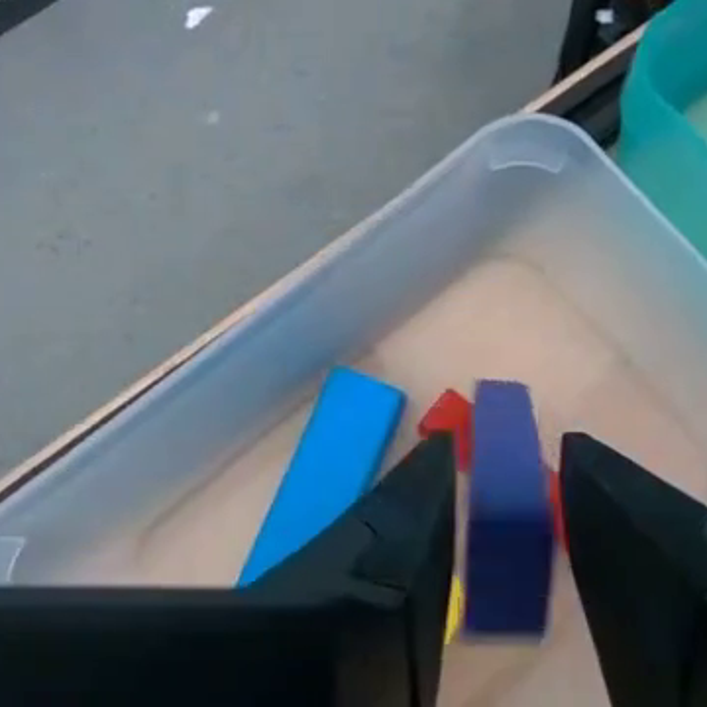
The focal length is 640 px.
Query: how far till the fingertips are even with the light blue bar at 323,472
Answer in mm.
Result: 68 mm
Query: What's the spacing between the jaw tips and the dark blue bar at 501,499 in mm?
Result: 27 mm
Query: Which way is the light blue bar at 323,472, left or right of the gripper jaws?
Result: left
